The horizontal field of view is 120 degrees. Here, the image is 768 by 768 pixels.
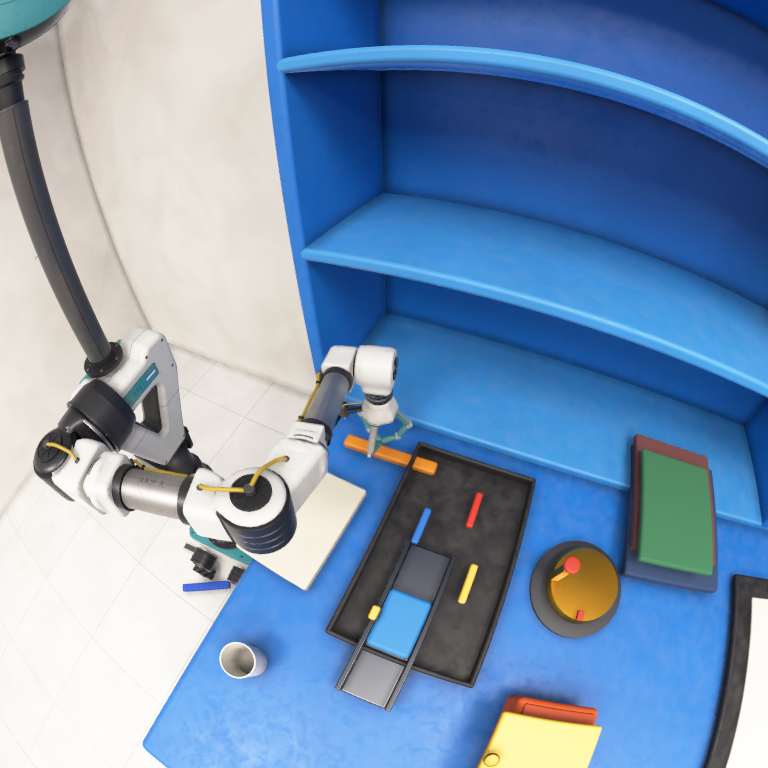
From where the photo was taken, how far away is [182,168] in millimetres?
1275

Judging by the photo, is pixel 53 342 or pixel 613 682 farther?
pixel 53 342

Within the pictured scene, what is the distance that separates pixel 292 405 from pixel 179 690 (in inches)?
63.86

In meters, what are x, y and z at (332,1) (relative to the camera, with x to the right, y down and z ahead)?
(-0.104, -0.775, 0.449)

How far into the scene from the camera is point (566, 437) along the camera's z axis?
3.040 ft

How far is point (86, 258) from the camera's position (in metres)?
1.733

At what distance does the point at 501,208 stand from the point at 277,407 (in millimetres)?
1592

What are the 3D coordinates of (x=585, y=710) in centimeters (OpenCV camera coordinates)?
(37.8, 61.3, 42.0)

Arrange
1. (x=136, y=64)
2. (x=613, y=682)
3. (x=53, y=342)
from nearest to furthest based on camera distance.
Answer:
(x=613, y=682), (x=136, y=64), (x=53, y=342)

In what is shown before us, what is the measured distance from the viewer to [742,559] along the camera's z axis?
61.7cm

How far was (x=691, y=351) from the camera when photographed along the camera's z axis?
0.506m

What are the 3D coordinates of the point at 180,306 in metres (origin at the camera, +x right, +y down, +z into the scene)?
(-1.286, -0.490, 2.047)

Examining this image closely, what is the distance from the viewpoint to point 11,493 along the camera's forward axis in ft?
4.814

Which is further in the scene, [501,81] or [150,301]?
[150,301]

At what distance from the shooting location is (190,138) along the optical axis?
1147 mm

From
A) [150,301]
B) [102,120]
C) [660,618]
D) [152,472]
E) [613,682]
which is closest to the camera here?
[152,472]

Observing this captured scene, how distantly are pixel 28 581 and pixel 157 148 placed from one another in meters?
2.409

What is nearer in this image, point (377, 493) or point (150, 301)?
point (377, 493)

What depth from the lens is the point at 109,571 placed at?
1.306m

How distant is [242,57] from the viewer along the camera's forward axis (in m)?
0.837

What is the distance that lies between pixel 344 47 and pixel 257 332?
152.2 cm

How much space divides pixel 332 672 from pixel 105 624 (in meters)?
1.439

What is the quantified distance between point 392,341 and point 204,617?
1.396 m
